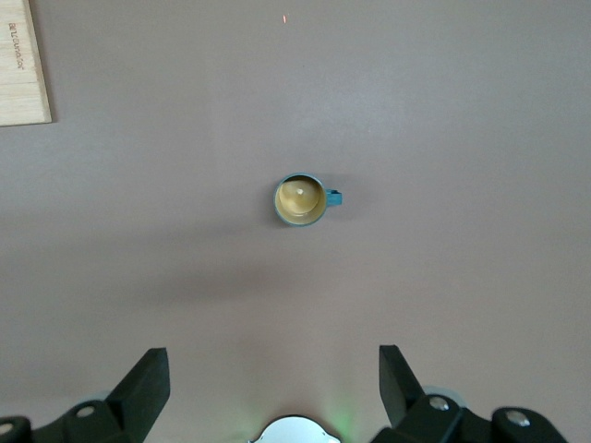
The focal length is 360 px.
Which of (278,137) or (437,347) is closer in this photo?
(278,137)

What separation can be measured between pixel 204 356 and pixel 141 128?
0.44 meters

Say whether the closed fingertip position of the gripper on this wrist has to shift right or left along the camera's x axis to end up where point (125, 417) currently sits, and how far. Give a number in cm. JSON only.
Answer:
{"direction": "left", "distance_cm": 4.5}

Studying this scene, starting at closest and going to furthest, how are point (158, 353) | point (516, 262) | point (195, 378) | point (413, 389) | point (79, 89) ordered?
point (413, 389), point (158, 353), point (79, 89), point (516, 262), point (195, 378)

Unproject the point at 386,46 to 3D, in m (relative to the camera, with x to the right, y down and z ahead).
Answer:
(0.147, -0.294, 0.591)

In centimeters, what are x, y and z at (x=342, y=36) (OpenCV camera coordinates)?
(7.3, -30.9, 58.8)

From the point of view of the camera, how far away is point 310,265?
0.66 m

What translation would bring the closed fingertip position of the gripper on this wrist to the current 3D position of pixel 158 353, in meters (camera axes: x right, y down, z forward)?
(-0.045, -0.007, -0.021)

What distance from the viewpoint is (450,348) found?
2.255 feet

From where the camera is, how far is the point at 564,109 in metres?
0.60

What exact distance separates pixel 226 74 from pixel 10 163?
1.375 ft

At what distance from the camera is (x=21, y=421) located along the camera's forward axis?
10.0 cm

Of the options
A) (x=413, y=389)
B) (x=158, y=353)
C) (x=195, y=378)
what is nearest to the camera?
(x=413, y=389)

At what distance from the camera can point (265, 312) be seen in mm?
678

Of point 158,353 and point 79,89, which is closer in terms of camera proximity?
point 158,353

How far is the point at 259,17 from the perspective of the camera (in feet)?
1.92

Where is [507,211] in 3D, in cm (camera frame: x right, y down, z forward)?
(37.7, -2.0, 63.8)

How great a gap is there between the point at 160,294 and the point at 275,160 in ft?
1.10

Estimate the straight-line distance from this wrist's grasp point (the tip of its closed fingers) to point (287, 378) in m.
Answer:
0.59

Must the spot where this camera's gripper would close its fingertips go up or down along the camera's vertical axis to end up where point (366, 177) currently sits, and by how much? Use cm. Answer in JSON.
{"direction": "up", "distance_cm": 14.0}

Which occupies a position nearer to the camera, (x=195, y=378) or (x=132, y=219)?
(x=132, y=219)

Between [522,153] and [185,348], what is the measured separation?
71.7cm

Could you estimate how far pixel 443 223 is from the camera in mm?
644

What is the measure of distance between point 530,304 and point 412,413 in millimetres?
704

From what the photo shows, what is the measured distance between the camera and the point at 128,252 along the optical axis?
0.66 m

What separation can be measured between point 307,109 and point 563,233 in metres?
0.51

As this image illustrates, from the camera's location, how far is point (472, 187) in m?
0.63
